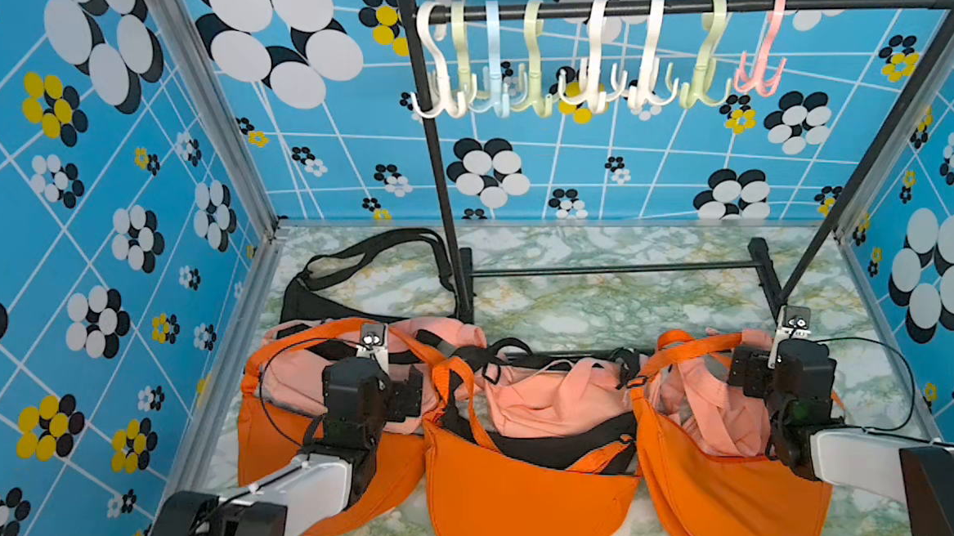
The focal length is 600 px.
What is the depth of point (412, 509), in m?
0.876
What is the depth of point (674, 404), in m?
0.936
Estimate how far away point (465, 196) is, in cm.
122.2
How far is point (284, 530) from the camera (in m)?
0.479
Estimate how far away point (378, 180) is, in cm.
119.6
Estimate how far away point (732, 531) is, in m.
0.775
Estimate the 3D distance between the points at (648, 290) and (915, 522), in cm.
65.4
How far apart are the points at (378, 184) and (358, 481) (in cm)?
67.7
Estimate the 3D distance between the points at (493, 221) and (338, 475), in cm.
72.9
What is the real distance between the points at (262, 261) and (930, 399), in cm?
125.8
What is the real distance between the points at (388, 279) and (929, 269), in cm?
95.5
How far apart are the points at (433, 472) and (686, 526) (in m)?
0.345
